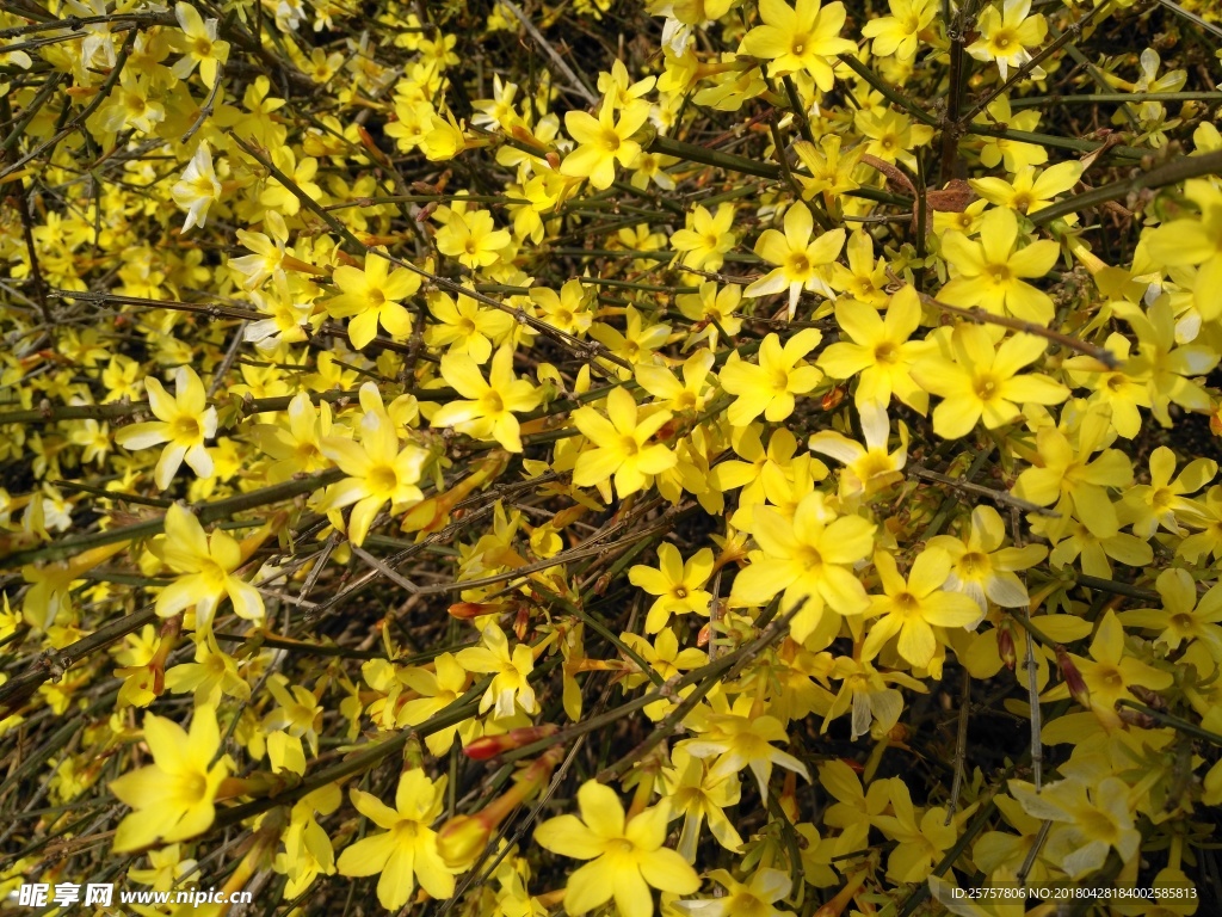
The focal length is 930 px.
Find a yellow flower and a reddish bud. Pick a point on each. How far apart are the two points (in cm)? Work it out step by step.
Yellow flower: at (807, 564), depth ≈ 17.3 cm
Reddish bud: at (507, 742), depth ≈ 16.3 cm
Offset in the image plane ≈ 6.2 cm
Depth offset = 17.3 − 16.3 = 1.0 cm
Total distance = √(offset in the image plane² + depth offset²) = √(6.2² + 1.0²) = 6.3 cm
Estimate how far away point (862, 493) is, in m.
0.173
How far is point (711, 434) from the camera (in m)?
0.208
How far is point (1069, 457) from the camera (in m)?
0.172
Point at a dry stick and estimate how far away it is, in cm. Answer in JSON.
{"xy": [431, 277], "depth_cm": 21.5}
